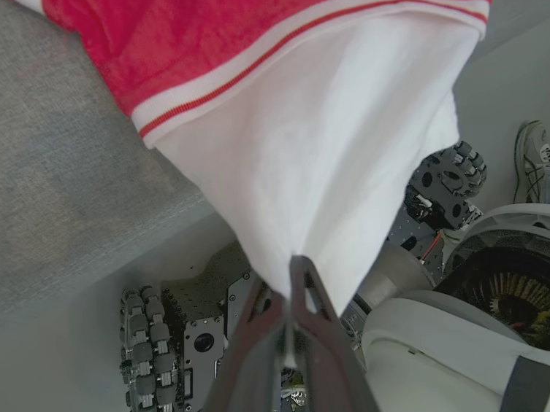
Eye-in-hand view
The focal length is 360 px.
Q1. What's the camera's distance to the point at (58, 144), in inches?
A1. 6.7 inches

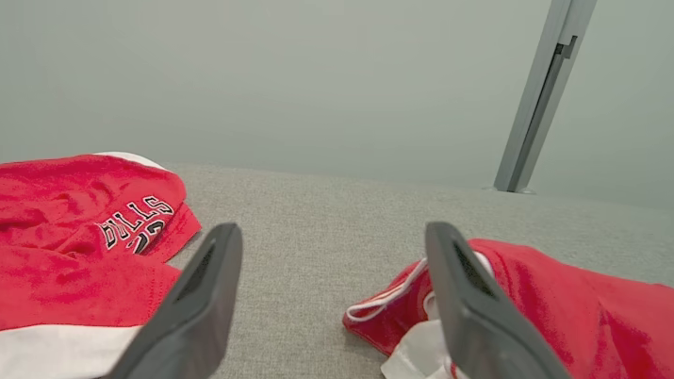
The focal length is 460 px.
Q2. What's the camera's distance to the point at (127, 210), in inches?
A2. 13.3 inches

